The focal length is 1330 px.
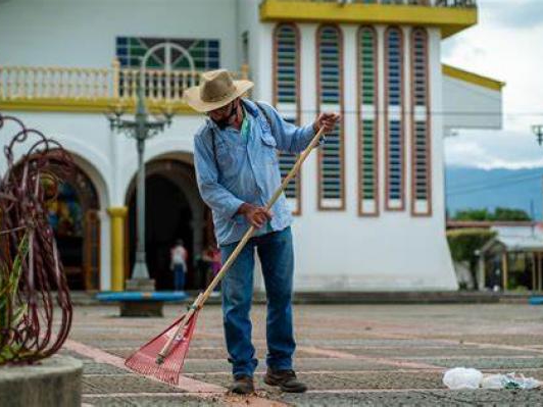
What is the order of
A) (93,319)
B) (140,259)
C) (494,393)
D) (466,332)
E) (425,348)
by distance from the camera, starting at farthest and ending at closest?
(140,259)
(93,319)
(466,332)
(425,348)
(494,393)

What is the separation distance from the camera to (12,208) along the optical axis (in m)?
4.79

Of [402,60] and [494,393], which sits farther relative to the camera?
[402,60]

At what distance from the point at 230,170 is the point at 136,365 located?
1.10 meters

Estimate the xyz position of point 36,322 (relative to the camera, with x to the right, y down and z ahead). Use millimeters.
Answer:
(-830, 421, 4692)

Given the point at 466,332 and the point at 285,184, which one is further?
the point at 466,332

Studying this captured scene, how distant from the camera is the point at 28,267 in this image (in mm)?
4665

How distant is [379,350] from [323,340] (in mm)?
1830

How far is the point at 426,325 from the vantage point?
16.6m

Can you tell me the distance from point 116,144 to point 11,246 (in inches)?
1030

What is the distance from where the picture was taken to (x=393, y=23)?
31854 millimetres

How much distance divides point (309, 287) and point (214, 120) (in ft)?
80.6

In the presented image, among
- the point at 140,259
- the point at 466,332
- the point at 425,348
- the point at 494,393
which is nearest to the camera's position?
the point at 494,393

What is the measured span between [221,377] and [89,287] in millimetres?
24358

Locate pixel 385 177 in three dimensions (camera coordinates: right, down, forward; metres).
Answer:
(2.73, -0.61, 31.89)

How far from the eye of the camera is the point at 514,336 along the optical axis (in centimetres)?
1336

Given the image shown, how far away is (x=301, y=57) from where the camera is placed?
31.5m

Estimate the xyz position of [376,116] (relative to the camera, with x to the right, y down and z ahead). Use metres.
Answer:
(2.51, -2.08, 31.88)

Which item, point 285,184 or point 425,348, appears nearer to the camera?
point 285,184

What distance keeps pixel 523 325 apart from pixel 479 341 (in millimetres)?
4326

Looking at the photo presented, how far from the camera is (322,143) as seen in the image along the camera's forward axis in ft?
22.4

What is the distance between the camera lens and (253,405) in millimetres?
5981

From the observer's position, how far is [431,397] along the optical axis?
6.14m
